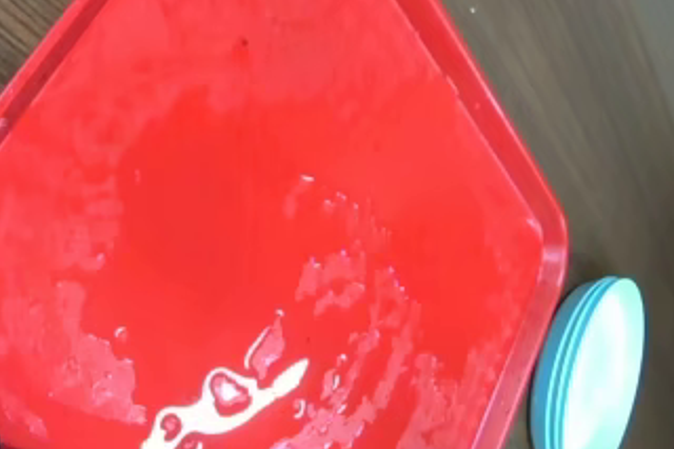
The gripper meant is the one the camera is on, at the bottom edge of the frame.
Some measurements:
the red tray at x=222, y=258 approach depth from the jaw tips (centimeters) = 18.9
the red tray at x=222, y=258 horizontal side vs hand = left
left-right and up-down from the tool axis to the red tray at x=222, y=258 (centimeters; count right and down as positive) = [-4.9, 8.6]
